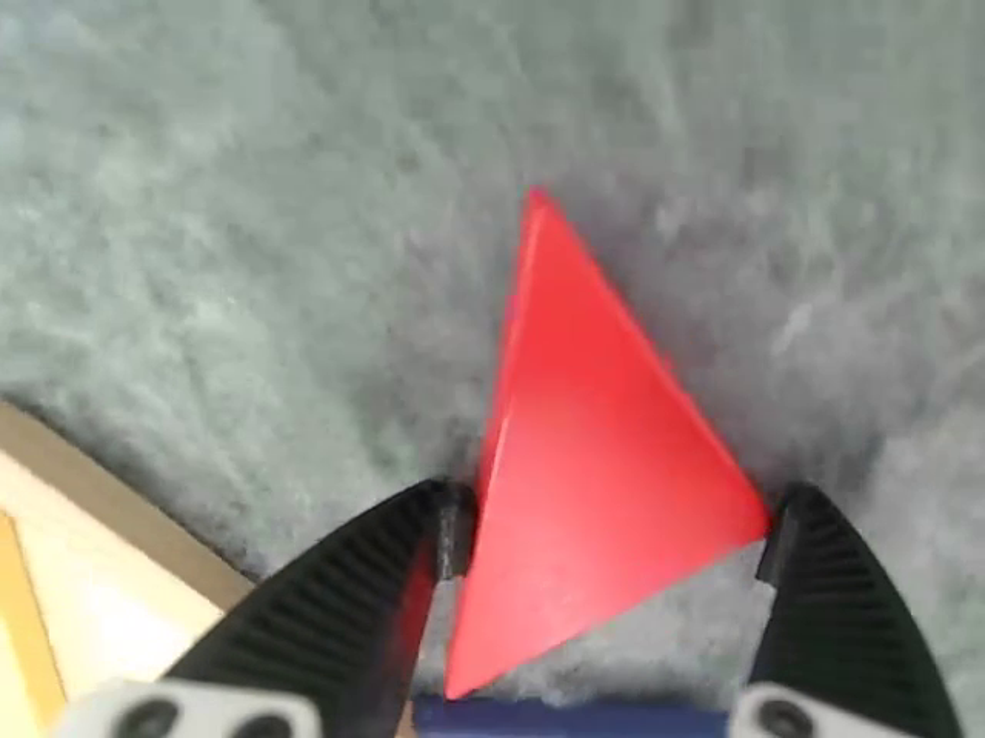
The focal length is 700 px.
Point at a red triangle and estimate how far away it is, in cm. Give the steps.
Location: (613, 492)
Endpoints: (487, 443), (751, 487)
Size in pixels = √((751 - 487)² + (487 - 443)²) = 268 px
Actual size ≈ 4.1 cm
Distance from the camera = focal length × actual size / size in pixels = 700 × 4.1 / 268 = 10.7 cm
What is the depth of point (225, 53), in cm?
8.4
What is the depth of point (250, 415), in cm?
11.0
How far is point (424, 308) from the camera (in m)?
0.100
